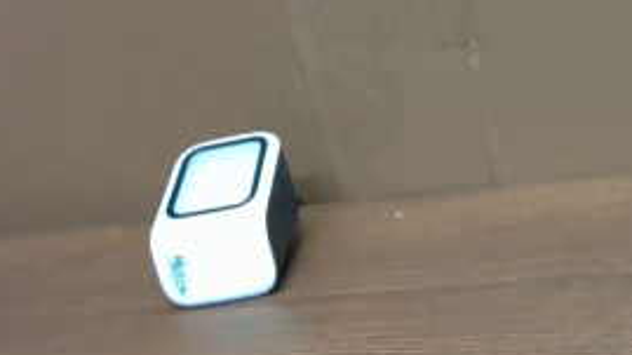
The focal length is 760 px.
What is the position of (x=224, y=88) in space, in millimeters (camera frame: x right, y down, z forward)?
(-78, -80, 726)

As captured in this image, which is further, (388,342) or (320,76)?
(320,76)

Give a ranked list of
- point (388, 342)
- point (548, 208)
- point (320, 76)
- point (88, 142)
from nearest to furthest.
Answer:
point (388, 342)
point (548, 208)
point (320, 76)
point (88, 142)

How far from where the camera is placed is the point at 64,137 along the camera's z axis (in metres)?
0.832

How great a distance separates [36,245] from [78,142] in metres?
0.118

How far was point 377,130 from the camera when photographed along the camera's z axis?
0.680 m

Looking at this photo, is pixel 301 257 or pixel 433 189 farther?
pixel 433 189

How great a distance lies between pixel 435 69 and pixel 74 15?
34.3 centimetres

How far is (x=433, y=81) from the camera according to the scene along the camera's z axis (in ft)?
2.095

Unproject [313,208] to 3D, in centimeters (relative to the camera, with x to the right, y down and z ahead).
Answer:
(0.1, 2.9, 72.9)

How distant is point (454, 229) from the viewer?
59.8 centimetres

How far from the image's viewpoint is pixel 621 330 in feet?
1.343

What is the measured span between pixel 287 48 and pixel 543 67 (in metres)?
0.222

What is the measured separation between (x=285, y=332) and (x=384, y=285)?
0.251ft

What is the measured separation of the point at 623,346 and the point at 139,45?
20.52 inches

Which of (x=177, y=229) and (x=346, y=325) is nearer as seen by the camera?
(x=346, y=325)

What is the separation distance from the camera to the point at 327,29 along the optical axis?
65.9cm

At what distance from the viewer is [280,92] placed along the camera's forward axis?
70.4cm

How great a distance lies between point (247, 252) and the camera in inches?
22.47

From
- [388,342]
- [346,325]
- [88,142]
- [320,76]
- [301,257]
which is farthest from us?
[88,142]

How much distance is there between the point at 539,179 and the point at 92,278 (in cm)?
40.1

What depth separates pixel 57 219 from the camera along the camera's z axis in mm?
891

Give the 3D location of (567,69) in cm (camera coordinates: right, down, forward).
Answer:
(20.0, -8.7, 58.8)
